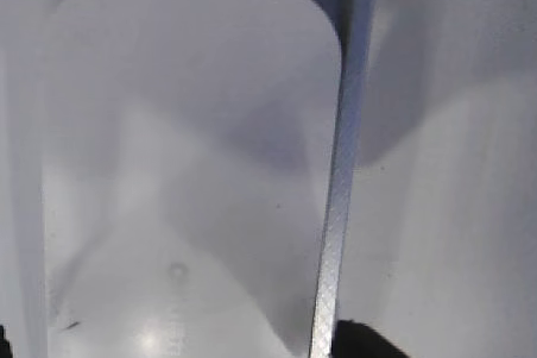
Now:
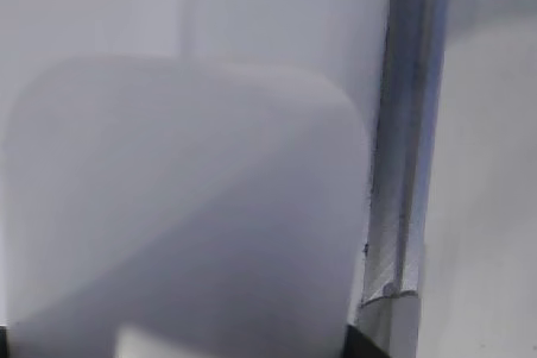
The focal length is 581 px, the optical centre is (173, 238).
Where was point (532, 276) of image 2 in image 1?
[467, 332]
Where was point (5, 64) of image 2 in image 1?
out of view
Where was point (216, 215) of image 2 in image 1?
out of view
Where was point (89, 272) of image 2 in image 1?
out of view
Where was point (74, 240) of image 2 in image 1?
out of view
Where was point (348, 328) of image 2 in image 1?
on the gripper
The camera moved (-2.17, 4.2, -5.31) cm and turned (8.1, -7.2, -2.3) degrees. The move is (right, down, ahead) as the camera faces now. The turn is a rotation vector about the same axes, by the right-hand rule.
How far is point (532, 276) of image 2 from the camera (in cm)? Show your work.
In image 1: (467, 332)
Lens distortion: small
Without the rotation = (467, 332) rotated by (-8.1, 7.2, 2.3) degrees = (573, 445)
Disparity in y = 445 - 276 = 169 px
Pixels from centre = 445 - 238 = 207 px
Depth = (focal length · move down - pixels from centre · move ahead) / disparity = (581 · 4.2 - 207 · (-5.31)) / 169 = (2440.2 - (-1099.17)) / 169 = 3539.37 / 169 = 20.9 cm
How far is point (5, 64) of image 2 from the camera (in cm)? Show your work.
In image 1: out of view, so can't triangulate
Depth ≈ 22.8 cm
